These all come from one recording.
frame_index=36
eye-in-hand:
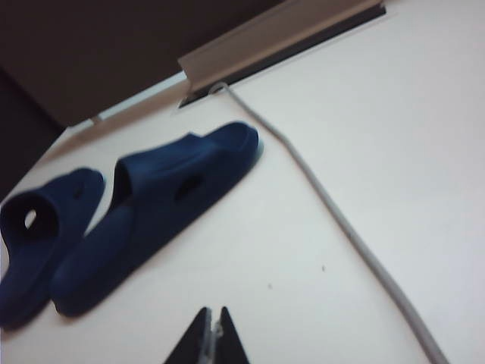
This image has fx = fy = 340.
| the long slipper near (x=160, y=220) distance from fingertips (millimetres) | 261 |
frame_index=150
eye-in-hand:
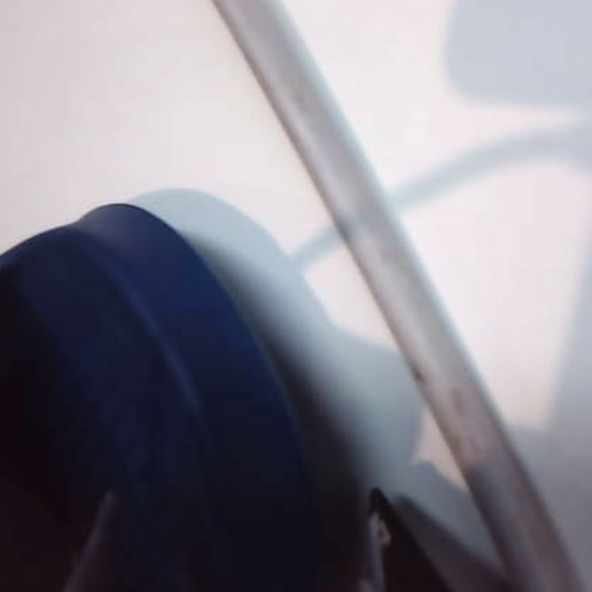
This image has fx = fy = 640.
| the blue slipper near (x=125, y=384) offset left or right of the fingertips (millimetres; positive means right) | -25 |
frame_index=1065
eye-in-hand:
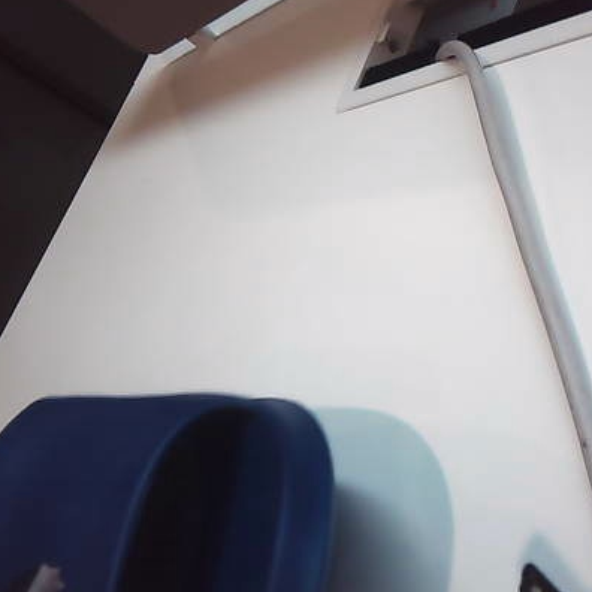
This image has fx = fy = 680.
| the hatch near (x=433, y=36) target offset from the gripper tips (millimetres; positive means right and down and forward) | (48, -15, 349) |
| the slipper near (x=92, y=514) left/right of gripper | left |
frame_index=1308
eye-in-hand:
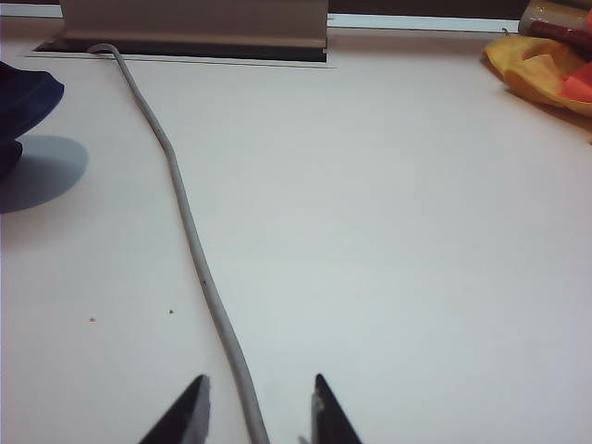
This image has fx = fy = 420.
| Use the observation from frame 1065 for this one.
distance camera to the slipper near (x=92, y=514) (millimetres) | 212 |
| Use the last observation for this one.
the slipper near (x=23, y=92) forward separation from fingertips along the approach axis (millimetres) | 206 |
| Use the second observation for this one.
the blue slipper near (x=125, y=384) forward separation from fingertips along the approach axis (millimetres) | 29 |
